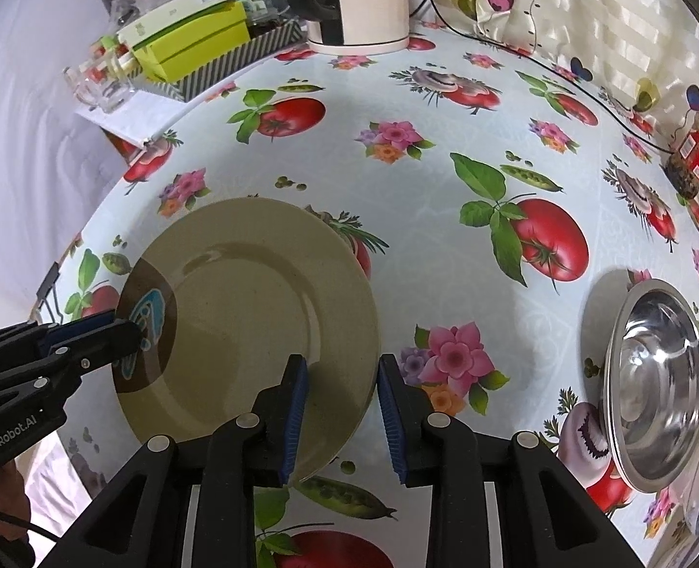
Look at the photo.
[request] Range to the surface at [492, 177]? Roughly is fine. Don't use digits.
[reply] twenty centimetres
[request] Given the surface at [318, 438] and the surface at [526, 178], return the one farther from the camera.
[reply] the surface at [526, 178]
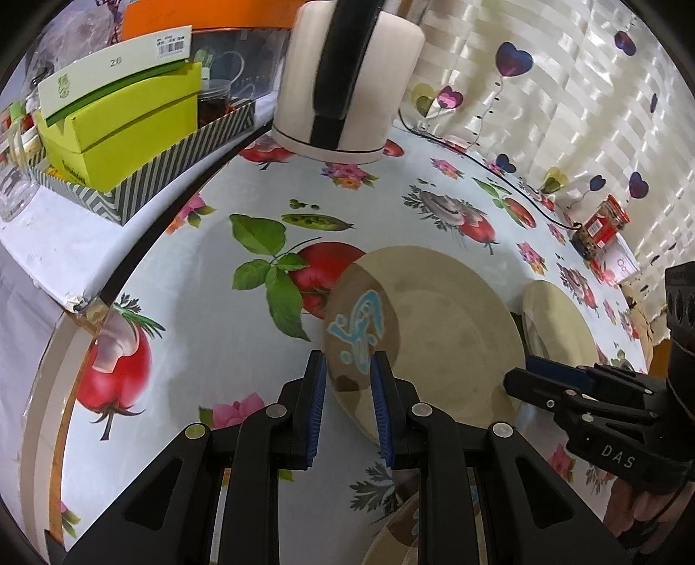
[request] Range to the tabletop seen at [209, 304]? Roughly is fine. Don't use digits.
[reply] fifteen centimetres
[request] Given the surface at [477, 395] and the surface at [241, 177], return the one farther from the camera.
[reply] the surface at [241, 177]
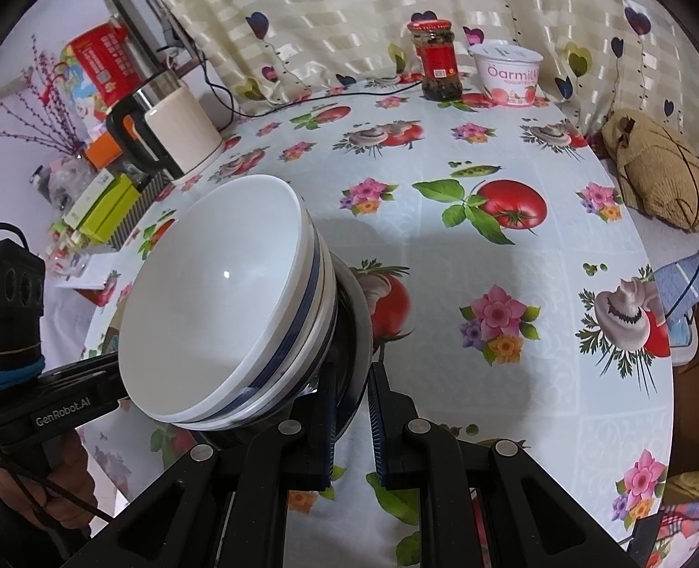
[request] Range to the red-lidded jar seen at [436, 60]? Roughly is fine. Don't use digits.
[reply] thirty centimetres
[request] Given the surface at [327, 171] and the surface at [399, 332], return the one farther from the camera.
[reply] the surface at [327, 171]
